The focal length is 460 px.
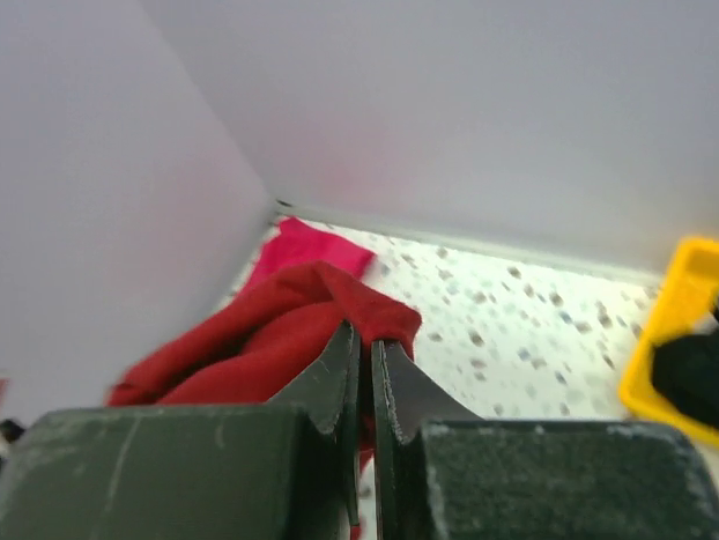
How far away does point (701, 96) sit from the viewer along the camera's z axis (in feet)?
1.409

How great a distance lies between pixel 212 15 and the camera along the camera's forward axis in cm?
65.3

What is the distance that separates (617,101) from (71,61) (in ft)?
2.328

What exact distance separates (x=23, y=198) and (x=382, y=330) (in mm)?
693

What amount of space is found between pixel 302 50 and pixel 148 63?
0.284 metres

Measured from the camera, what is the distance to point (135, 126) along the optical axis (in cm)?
73.7

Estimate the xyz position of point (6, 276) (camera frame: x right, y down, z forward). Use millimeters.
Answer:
(-486, 10, 630)

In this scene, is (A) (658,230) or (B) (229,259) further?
(B) (229,259)

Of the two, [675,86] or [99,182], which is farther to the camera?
[99,182]

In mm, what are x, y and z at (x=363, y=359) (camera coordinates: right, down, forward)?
(1, 25, 126)

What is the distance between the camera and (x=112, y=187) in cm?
72.6

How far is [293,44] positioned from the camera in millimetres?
624

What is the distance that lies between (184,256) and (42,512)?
2.911ft

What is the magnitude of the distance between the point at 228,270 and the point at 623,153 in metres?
0.738

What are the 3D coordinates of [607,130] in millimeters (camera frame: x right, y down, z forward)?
(279, -158, 503)

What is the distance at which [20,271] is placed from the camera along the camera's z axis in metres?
0.642

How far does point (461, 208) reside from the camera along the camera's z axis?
2.411 ft

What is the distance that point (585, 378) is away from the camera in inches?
22.99

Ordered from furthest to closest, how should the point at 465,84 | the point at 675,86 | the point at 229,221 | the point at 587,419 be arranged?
the point at 229,221 → the point at 465,84 → the point at 675,86 → the point at 587,419

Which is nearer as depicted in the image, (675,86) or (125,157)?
(675,86)

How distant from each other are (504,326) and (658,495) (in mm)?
669

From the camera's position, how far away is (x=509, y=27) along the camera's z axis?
0.465m

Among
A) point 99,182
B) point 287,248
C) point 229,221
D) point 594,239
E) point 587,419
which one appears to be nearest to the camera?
point 587,419
